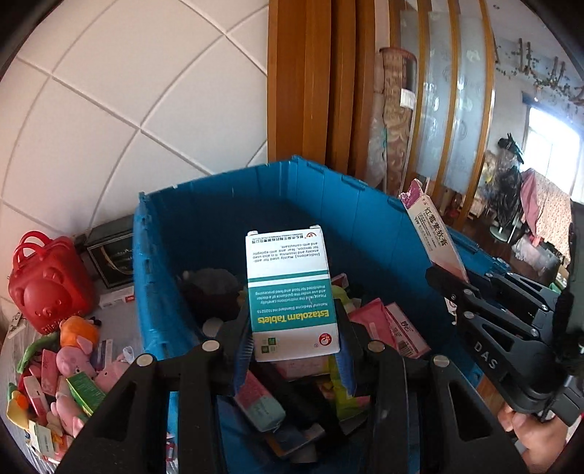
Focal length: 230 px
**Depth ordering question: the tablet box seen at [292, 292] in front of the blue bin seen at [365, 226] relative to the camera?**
yes

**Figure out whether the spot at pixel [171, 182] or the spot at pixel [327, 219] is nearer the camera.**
the spot at pixel [327, 219]

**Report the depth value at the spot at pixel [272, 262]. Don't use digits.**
ten centimetres

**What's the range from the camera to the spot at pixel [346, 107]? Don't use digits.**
seventy-two centimetres

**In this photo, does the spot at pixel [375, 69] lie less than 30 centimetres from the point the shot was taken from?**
no

